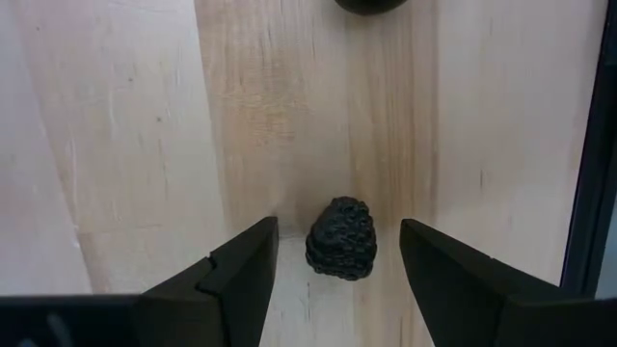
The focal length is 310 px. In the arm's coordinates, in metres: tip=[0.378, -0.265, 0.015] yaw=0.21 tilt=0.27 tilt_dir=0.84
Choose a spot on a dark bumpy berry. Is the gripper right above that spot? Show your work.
Dark bumpy berry: at (341, 240)
Going straight down, the gripper lands at: (332, 221)
Offset right in the picture ≈ 0.003 m
Offset up in the picture ≈ -0.006 m
Picture right, in the arm's axes = (cos(yaw), sin(yaw)) = (cos(0.21), sin(0.21)) = (0.978, 0.208)
Picture up, in the arm's axes = (-sin(yaw), cos(yaw)) = (-0.208, 0.978)
Move = offset right × picture right + offset up × picture up = 0.003 × (0.978, 0.208) + (-0.006) × (-0.208, 0.978) = (0.004, -0.005) m
Target = tip + move = (0.378, -0.265) + (0.004, -0.005) = (0.382, -0.270) m
Length of the move = √(0.004² + (-0.005)²) = 0.006 m
Lined up (within 0.02 m)? 0.006 < 0.02, so yes
